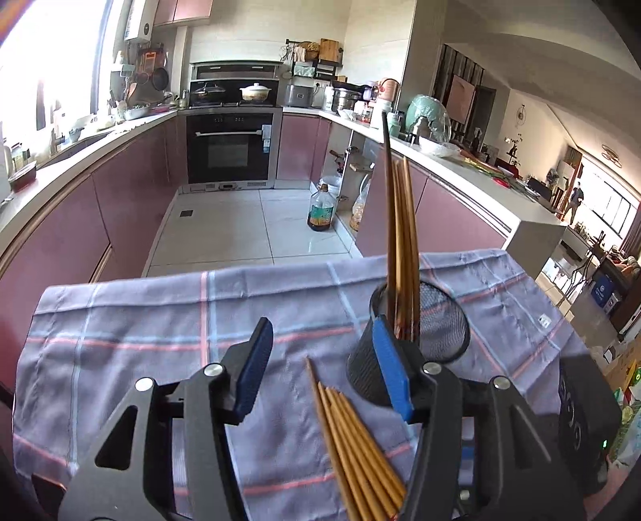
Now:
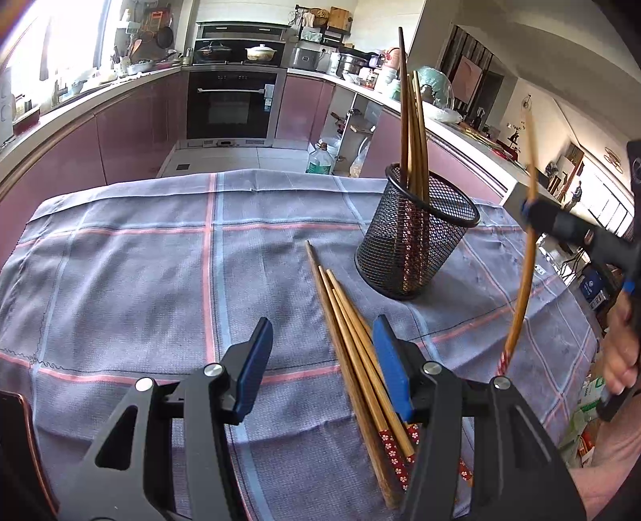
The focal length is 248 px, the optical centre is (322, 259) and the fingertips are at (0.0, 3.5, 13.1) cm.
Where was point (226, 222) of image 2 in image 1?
[220, 337]
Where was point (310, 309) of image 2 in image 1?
[303, 428]
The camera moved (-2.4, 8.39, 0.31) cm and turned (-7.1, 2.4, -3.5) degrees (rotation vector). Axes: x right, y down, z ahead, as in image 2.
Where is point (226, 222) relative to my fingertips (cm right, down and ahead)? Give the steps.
Same point in image 1: (220, 337)
Lens distortion: too large to triangulate
Depth by eye ≈ 23.6 cm
Right of the camera ≈ -9.7 cm
Down from the camera ≈ -3.8 cm
From the fingertips = (right, down, depth) - fingertips = (-9.7, -3.8, 23.6) - (0.0, 3.5, 13.1) = (-9.7, -7.3, 10.5) cm
Between the fingers? no
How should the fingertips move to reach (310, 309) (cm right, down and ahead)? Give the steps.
Same point in image 1: (303, 428)
Lens distortion: too large to triangulate
Depth by eye ≈ 19.1 cm
Right of the camera = (x - centre x) · depth / focal length = (310 - 322) · 19.1 / 248 = -0.9 cm
Down from the camera = (y - centre y) · depth / focal length = (309 - 259) · 19.1 / 248 = 3.9 cm
From the fingertips = (right, down, depth) - fingertips = (-0.9, 3.9, 19.1) - (0.0, 3.5, 13.1) = (-0.9, 0.4, 6.0) cm
Between the fingers? no
